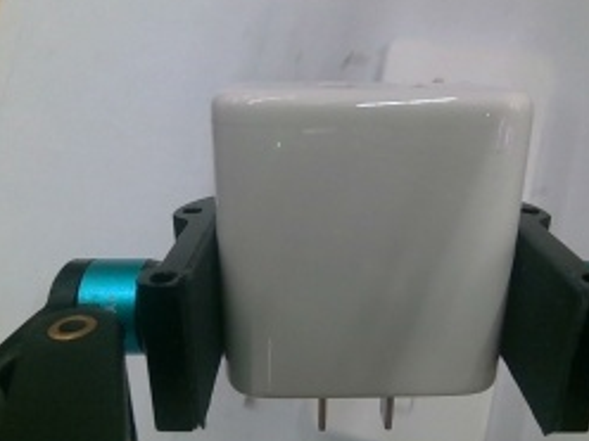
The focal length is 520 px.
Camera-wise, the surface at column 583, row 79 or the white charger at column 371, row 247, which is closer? the white charger at column 371, row 247
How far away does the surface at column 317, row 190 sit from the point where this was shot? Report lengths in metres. approximately 0.082 metres
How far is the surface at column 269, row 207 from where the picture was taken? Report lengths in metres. approximately 0.083 metres
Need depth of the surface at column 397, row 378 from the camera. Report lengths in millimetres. approximately 91 millimetres
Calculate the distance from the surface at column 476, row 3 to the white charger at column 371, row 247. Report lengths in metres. approximately 0.275 metres
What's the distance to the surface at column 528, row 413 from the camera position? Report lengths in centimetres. approximately 26.6 centimetres
